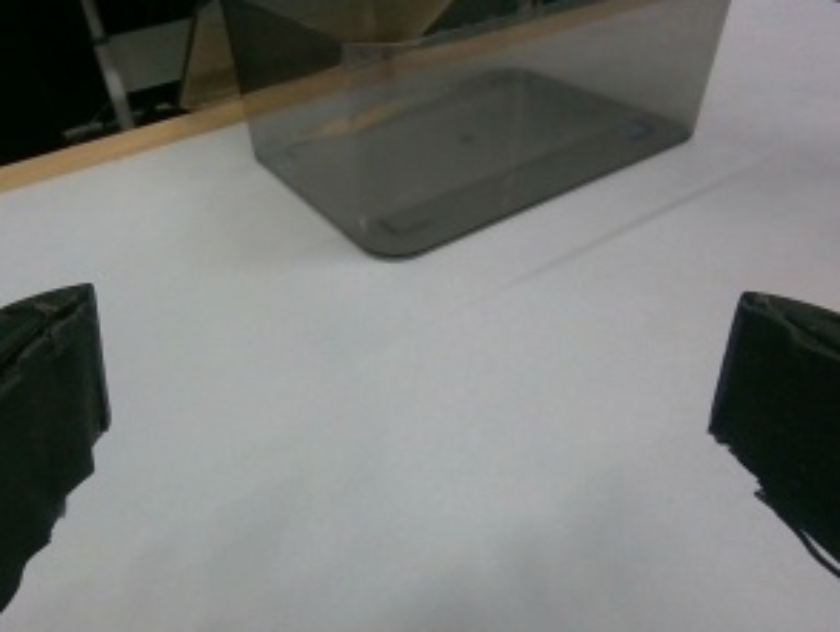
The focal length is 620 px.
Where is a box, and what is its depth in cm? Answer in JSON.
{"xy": [467, 75], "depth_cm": 25.2}
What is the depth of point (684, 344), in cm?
23.3
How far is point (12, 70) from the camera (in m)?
1.534
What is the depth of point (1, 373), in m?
0.067
